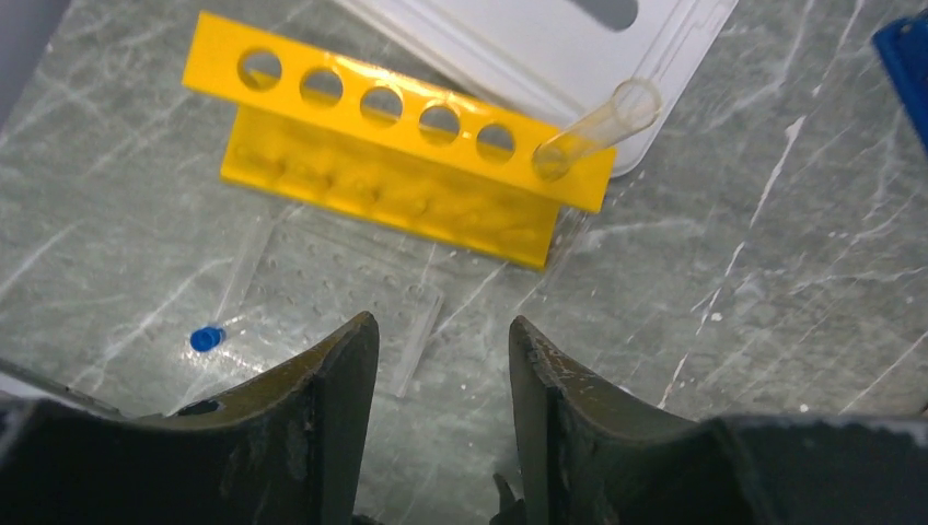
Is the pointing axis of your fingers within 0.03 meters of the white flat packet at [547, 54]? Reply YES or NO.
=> NO
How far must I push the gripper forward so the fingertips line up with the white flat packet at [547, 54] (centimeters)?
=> Around 24.7 centimeters forward.
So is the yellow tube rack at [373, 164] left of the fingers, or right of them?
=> It's left for the yellow tube rack at [373, 164].
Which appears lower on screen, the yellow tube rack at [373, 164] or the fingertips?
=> The fingertips are lower in the photo.
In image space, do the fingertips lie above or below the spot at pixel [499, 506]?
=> The fingertips appear above the spot at pixel [499, 506] in the 2D image.
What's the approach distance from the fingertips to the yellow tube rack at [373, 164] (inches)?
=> Something like 6.8 inches.
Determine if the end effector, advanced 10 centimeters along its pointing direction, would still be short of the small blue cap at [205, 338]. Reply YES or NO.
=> NO
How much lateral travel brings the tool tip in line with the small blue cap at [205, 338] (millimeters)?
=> 131 millimeters to the left, more or less.
